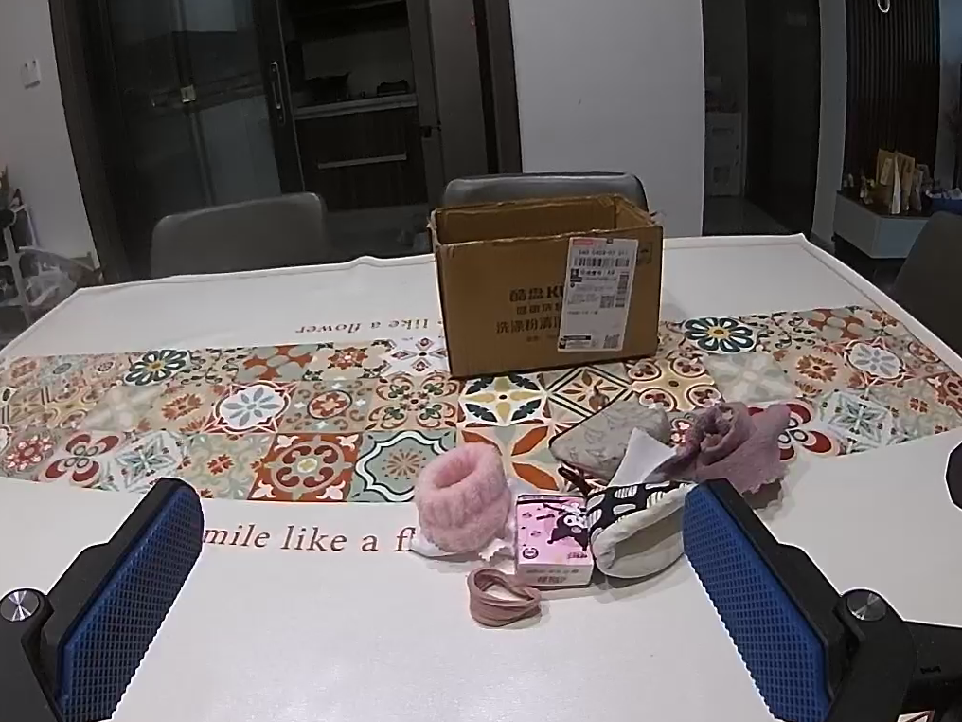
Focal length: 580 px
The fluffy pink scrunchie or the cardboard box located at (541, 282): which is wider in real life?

the cardboard box

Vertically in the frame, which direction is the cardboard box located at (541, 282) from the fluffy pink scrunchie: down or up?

up

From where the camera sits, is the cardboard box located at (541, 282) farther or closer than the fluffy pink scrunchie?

farther

